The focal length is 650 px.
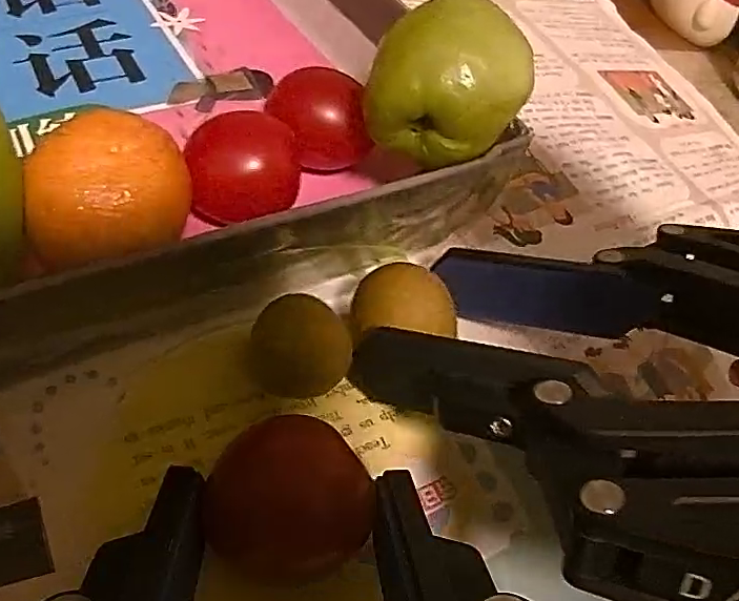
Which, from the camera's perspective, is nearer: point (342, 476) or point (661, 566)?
point (661, 566)

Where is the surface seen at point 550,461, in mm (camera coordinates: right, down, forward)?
(33, 29, 112)

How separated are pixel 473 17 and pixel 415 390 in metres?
0.090

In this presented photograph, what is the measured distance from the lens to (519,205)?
0.725 ft

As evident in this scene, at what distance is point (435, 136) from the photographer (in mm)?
150

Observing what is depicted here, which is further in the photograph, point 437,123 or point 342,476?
point 437,123

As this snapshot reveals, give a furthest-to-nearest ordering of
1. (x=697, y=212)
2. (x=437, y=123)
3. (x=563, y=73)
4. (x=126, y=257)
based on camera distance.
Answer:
(x=563, y=73), (x=697, y=212), (x=437, y=123), (x=126, y=257)

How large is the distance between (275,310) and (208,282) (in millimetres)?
18

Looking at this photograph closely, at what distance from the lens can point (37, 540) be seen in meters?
0.110

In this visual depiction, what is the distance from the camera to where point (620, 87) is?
31.5 centimetres

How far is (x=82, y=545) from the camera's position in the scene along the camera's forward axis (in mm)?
113

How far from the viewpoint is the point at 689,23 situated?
1.345ft

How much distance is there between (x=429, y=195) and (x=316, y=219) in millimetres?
35

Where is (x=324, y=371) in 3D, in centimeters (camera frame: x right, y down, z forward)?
(-1.0, 1.6, 14.1)

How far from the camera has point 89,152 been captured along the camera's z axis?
120 millimetres

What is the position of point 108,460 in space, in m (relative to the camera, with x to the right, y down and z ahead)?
(-0.054, 0.034, 0.125)

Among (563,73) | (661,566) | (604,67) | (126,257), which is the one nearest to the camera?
(661,566)

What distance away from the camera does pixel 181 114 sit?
0.180 meters

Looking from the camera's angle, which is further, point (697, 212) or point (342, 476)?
point (697, 212)

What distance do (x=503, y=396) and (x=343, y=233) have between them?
5.2 cm

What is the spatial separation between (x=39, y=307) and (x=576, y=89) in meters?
0.267

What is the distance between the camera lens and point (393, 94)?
146 mm

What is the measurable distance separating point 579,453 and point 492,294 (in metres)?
0.070
